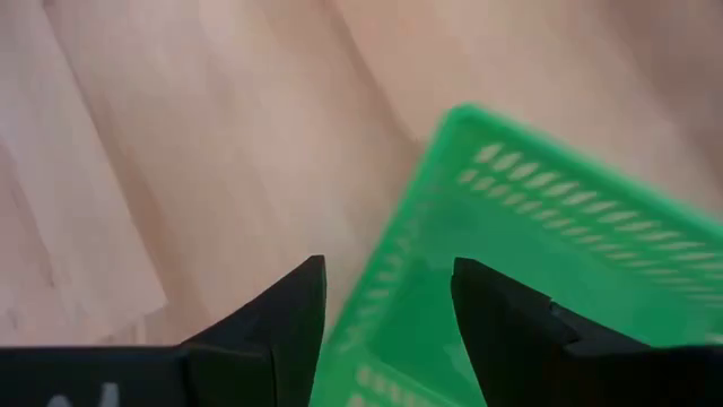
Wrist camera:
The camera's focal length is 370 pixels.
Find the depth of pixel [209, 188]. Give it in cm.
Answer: Approx. 17.9 cm
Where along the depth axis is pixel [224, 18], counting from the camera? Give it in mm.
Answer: Approx. 192 mm
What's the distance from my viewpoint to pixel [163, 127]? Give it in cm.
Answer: Approx. 18.5 cm
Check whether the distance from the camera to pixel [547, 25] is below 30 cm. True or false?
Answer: True
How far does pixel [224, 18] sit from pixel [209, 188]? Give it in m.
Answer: Approx. 0.091 m
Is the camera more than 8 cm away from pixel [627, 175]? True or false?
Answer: True
